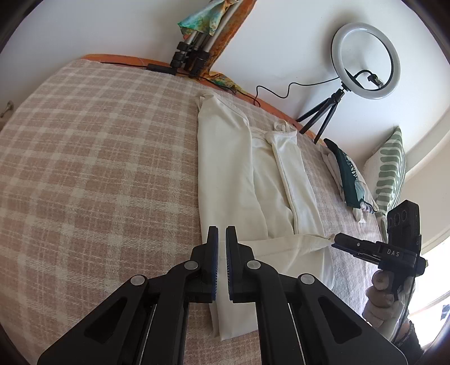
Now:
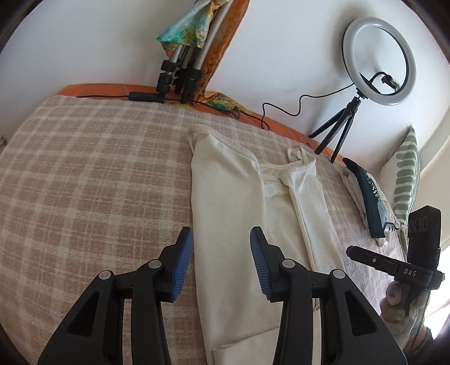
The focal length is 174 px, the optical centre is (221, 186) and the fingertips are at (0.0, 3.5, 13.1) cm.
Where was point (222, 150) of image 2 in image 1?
[222, 108]
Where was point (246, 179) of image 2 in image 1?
[239, 130]
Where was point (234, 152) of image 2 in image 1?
[231, 110]
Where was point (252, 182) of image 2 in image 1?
[243, 133]
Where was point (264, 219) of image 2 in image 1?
[251, 162]
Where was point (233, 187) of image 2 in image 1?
[228, 133]
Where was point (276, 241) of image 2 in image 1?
[261, 179]
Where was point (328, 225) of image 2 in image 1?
[305, 180]
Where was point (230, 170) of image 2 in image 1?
[227, 122]
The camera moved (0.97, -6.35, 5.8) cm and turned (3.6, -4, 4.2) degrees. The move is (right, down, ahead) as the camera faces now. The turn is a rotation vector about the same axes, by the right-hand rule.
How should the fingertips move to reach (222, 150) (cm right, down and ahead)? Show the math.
Same point in image 1: (222, 108)
Lens distortion: too large to triangulate
Depth by eye ≈ 19.4 cm
Right of the camera = (x - centre x) * depth / focal length = (222 - 221) * 19.4 / 174 = 0.1 cm
Down from the camera = (y - centre y) * depth / focal length = (150 - 186) * 19.4 / 174 = -4.0 cm
Offset = (right, down, depth) - fingertips = (0.1, -4.0, 19.4) - (0.0, 3.5, 13.1) = (0.1, -7.5, 6.3) cm
Between the fingers? no
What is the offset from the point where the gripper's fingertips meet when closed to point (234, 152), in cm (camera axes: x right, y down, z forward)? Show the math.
Same point in image 1: (231, 110)
Lens distortion: too large to triangulate
Depth by eye ≈ 20.2 cm
Right of the camera = (x - centre x) * depth / focal length = (234 - 221) * 20.2 / 174 = 1.5 cm
Down from the camera = (y - centre y) * depth / focal length = (152 - 186) * 20.2 / 174 = -3.9 cm
Offset = (right, down, depth) - fingertips = (1.5, -3.9, 20.2) - (0.0, 3.5, 13.1) = (1.5, -7.4, 7.1) cm
Between the fingers? no
